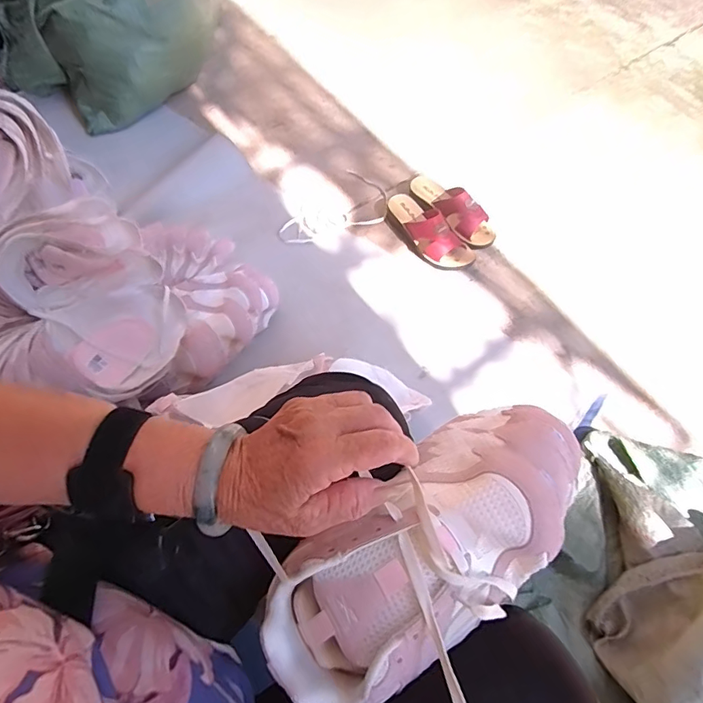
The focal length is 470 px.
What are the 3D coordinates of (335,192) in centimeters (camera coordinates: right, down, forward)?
(-3.7, -36.5, 106.7)

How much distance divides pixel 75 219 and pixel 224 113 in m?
0.63

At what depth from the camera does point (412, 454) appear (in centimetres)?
27.2

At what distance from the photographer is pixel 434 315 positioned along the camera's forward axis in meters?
0.94

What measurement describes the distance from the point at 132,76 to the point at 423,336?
0.87 meters

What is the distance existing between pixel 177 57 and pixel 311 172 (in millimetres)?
393

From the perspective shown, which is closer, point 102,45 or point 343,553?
point 343,553

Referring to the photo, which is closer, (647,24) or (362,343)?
(362,343)

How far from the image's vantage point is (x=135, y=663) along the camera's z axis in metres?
0.28

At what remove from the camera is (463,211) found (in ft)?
3.23

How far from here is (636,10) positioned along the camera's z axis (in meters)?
1.47

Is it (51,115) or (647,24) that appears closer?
(51,115)

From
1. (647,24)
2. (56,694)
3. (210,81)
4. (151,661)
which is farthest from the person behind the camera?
(647,24)

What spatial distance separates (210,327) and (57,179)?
41.1 centimetres

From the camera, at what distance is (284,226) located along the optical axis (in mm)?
1017

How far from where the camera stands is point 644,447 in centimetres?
82.7

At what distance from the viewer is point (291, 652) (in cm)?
31.1

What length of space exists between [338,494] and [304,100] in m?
1.18

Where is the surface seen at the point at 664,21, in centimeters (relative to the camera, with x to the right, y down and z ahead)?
(96.4, -101.8, 146.2)

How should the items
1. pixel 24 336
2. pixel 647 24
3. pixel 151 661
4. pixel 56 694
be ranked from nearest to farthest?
pixel 56 694 < pixel 151 661 < pixel 24 336 < pixel 647 24

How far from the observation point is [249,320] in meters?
0.80

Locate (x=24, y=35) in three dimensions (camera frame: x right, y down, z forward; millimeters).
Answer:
(-719, -694, 1006)

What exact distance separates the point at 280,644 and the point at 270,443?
149mm
